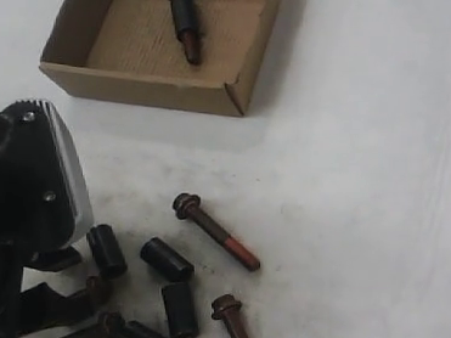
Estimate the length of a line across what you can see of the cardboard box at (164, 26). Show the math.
Actual size ≈ 16.5 cm
Edges: (59, 13), (269, 39)
Apparent size = √((269 - 59)² + (39 - 13)²) = 212 px
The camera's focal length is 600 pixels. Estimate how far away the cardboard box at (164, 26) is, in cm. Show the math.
Distance from the camera = focal length · actual size / apparent size = 600 · 16.5 / 212 = 46.7 cm
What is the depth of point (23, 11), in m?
0.524
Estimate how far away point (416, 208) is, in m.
0.381
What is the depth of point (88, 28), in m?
0.483
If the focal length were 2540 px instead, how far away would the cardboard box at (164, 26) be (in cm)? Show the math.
Distance from the camera = focal length · actual size / apparent size = 2540 · 16.5 / 212 = 197.7 cm
